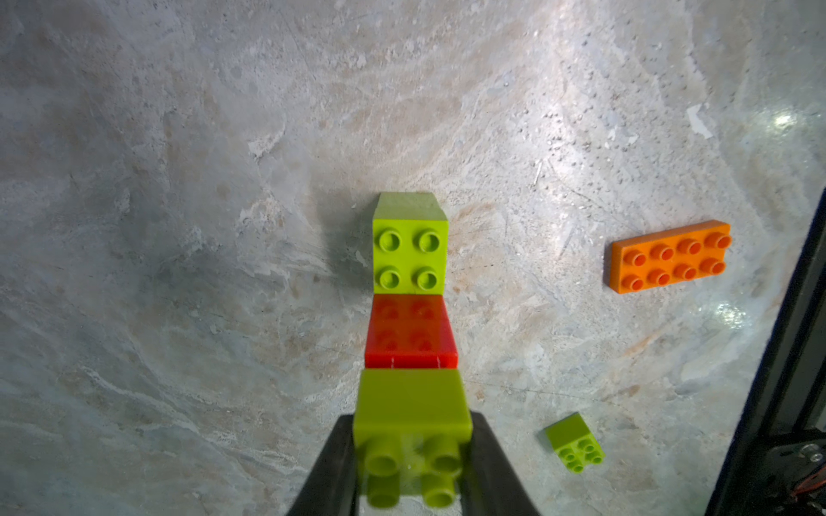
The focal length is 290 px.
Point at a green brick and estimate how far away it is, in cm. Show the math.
Pixel: (410, 401)
Edges: (354, 438), (470, 438)
Span in the image = 470 − 354 = 116 px
Physical span ≈ 3.1 cm
Depth = focal length × physical span / span in the image = 290 × 3.1 / 116 = 7.8 cm
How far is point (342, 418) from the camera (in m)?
0.090
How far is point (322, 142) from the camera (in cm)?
15.8
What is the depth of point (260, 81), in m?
0.147
